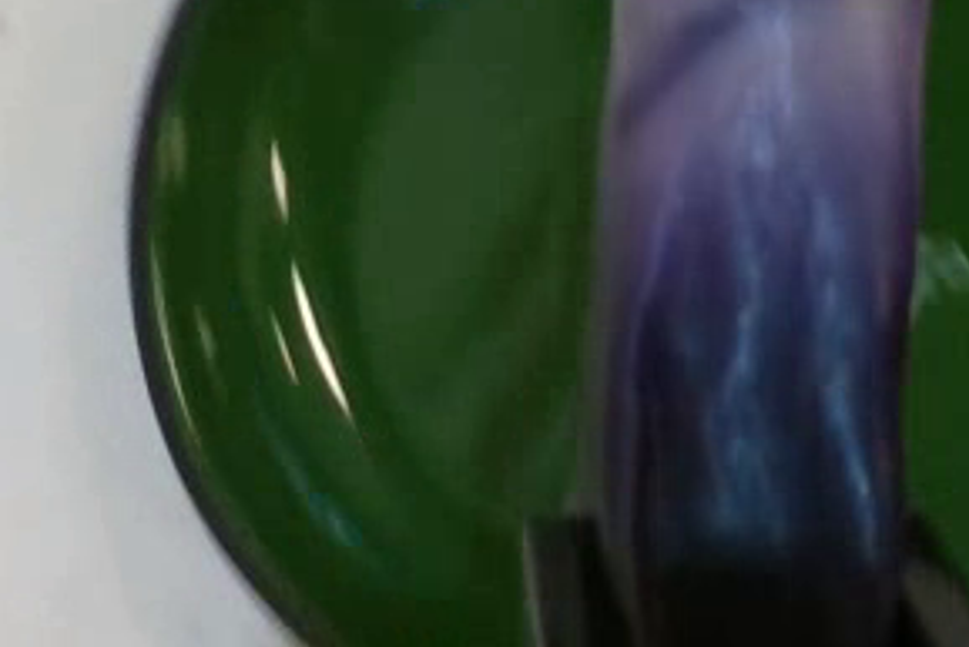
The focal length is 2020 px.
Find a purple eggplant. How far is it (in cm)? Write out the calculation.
Position in the image: (759, 135)
Edge pixels: (601, 222), (912, 237)
Size in pixels = sqrt((912 - 601)^2 + (237 - 222)^2) = 311 px
Physical size: about 2.4 cm
Distance from the camera = focal length * physical size / size in pixels = 2020 * 2.4 / 311 = 15.6 cm
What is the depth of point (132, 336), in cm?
40.6
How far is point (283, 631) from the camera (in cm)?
38.4
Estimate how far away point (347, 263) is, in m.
0.393
